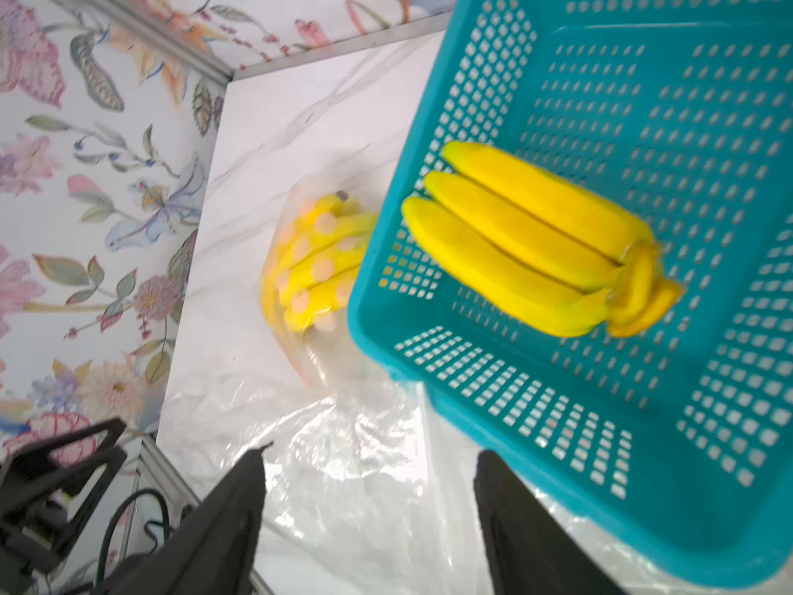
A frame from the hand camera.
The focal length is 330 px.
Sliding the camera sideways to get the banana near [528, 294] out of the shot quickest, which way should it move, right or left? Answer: left
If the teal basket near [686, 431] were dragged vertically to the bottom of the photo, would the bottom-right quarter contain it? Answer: yes
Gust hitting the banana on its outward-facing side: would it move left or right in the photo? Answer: left
